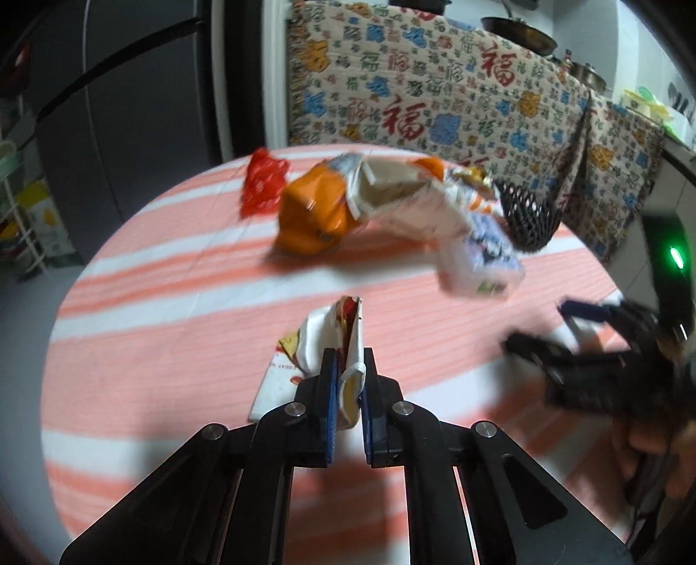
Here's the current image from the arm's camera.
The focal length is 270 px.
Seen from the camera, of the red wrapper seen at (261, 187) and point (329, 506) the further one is the red wrapper seen at (261, 187).
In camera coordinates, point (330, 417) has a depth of 0.08 metres.
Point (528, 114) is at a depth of 0.53 metres.
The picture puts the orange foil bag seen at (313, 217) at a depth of 0.16 metres.
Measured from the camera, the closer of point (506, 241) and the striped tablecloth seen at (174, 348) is the striped tablecloth seen at (174, 348).
